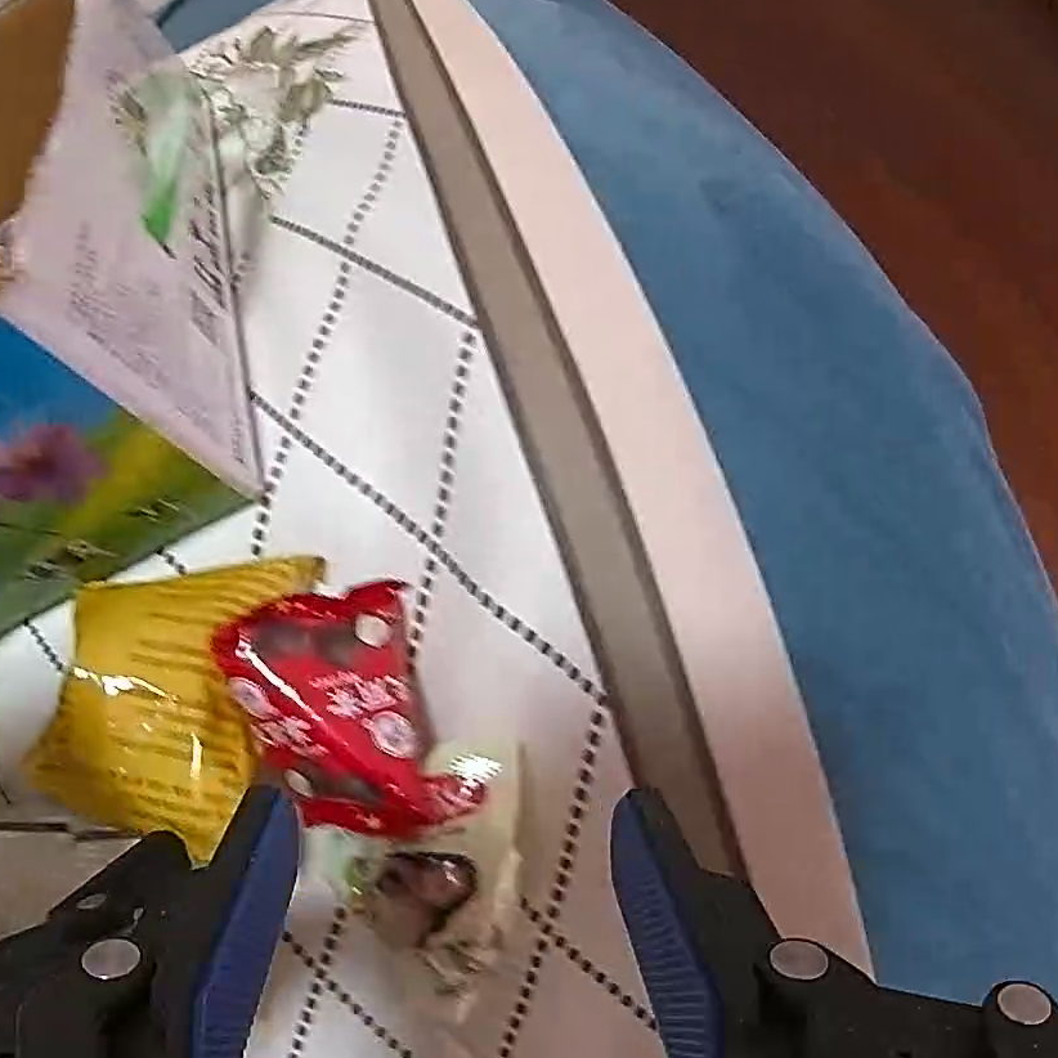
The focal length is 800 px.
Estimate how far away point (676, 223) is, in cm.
18.3
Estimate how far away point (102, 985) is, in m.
0.064
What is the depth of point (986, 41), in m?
0.886
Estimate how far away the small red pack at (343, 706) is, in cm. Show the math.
Actual size ≈ 5.9 cm
Opposite edges: (296, 595), (398, 837)
Apparent size = √((398 - 296)² + (837 - 595)²) = 263 px
Distance = focal length × actual size / apparent size = 800 × 5.9 / 263 = 17.9 cm
